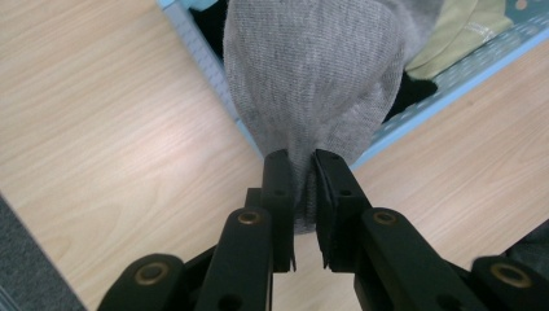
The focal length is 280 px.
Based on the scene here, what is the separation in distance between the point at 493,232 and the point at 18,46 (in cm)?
47.4

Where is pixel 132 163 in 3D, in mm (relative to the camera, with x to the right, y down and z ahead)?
(-124, 7, 245)

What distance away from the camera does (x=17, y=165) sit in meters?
0.233

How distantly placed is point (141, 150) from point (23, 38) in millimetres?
130

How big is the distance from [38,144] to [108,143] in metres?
0.056

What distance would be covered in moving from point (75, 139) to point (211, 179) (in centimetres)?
11.9

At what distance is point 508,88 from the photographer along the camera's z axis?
28.6 cm

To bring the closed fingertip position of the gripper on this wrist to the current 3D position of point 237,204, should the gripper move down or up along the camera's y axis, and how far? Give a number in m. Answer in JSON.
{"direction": "down", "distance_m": 0.037}

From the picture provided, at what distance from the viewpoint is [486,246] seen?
0.950 feet

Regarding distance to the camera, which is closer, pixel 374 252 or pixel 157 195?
pixel 374 252

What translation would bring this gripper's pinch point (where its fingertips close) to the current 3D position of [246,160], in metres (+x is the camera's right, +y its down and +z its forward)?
(-0.035, -0.004, 0.143)

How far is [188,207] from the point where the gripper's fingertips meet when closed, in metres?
0.168

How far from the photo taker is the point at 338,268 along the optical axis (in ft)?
0.276

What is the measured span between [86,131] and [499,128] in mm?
395

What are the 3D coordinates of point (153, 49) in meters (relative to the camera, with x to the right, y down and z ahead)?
(-0.105, -0.092, 0.243)

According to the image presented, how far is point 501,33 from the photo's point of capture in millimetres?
251

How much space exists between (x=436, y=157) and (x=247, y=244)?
0.274 m

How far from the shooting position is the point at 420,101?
8.31 inches

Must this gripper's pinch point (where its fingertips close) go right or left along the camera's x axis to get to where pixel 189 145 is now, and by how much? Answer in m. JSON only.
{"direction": "left", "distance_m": 0.085}

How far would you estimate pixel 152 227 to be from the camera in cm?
24.9

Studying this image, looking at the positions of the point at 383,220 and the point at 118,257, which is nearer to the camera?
the point at 383,220

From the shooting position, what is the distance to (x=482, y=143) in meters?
0.284

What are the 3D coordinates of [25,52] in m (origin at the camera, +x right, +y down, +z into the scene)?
(-0.206, -0.085, 0.230)

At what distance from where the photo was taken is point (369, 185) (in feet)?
0.886

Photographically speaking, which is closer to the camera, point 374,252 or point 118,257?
point 374,252
